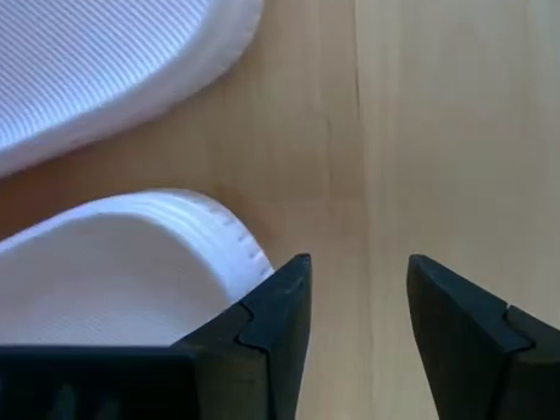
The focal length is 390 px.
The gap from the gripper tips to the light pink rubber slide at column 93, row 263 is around 8 centimeters.
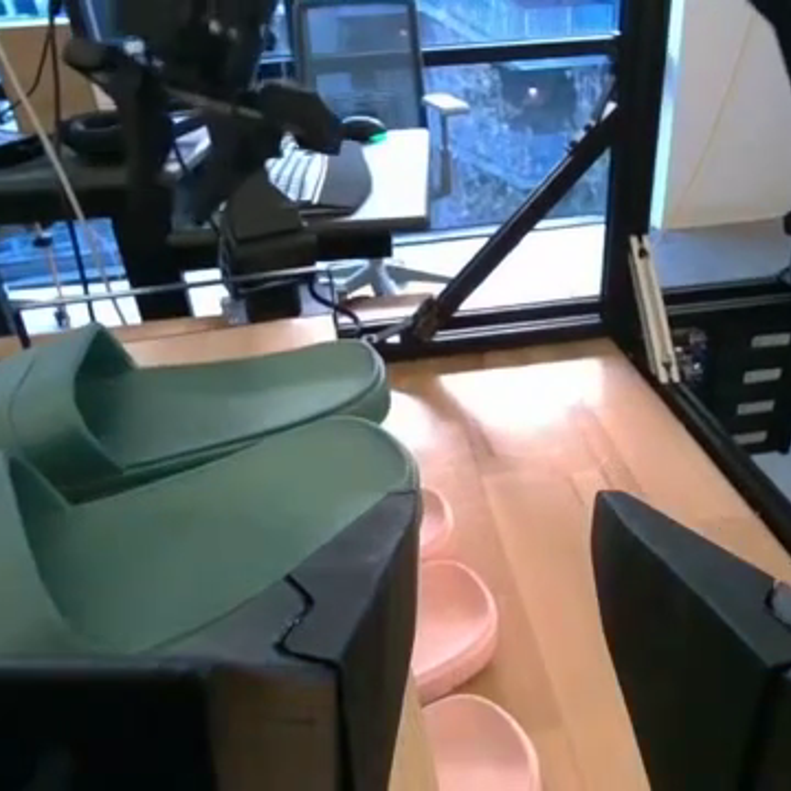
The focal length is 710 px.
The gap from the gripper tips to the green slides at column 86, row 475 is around 25 centimeters.
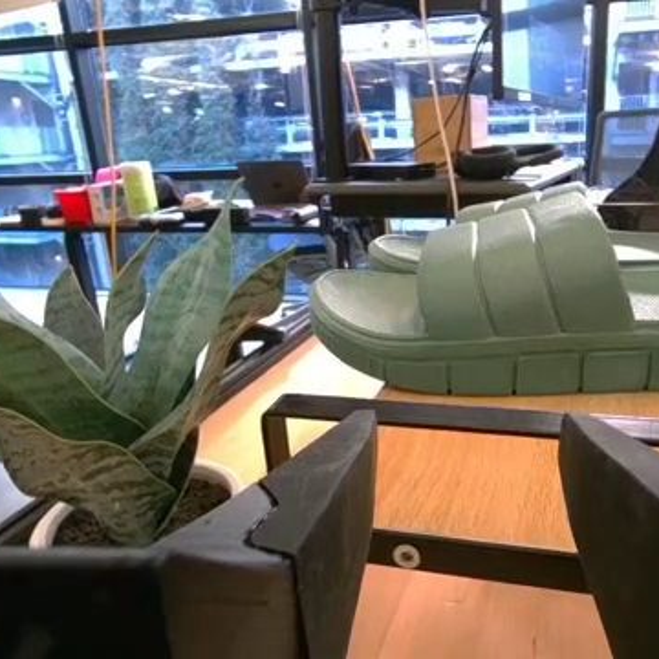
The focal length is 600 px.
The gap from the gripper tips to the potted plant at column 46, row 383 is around 19 centimeters.
